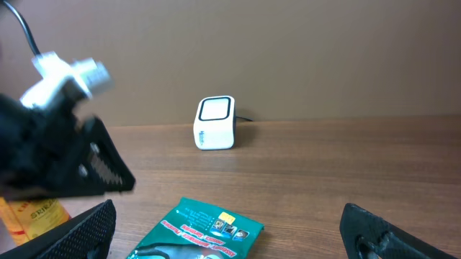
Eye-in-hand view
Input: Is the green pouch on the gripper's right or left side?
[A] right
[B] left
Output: B
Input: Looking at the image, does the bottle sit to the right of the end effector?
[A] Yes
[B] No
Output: B
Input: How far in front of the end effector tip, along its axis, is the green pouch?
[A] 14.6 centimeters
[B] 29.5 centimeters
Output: A
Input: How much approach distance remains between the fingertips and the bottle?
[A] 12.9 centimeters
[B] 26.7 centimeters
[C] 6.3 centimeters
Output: A
